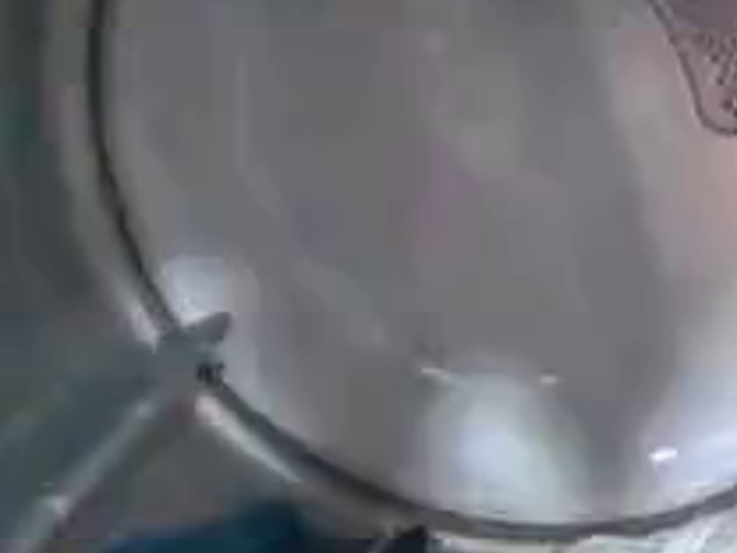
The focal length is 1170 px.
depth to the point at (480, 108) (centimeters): 9.3
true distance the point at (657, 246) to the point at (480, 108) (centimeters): 1.8
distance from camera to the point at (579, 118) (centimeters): 9.2
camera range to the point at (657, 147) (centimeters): 9.2
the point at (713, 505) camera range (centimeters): 9.0
